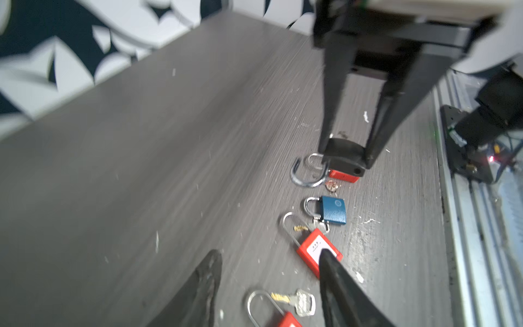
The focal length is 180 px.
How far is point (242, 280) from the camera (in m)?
0.227
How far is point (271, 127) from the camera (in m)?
0.371
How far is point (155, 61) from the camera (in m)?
0.454
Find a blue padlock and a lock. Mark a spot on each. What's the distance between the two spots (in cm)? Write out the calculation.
Blue padlock: at (333, 214), depth ≈ 26.9 cm
Lock: at (316, 242), depth ≈ 24.1 cm
Gap across the image ≈ 4.1 cm
Depth gap = 26.9 − 24.1 = 2.8 cm
Total distance = √(gap across the image² + depth gap²) = √(4.1² + 2.8²) = 5.0 cm
